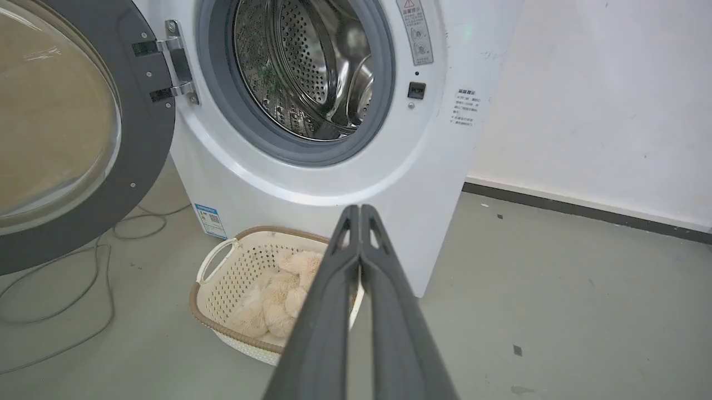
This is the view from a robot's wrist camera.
Can you tell how far the spot at x=297, y=258 is from the camera?
(A) 0.562m (B) 1.929m (C) 1.041m (D) 3.574m
A
Compute the depth of the spot at x=457, y=324 in camera coordinates.
(A) 0.616m (B) 1.203m (C) 2.349m
A
Please report the distance between the lens and the spot at x=551, y=236.
(A) 0.844m (B) 0.422m (C) 0.298m (D) 0.597m
A
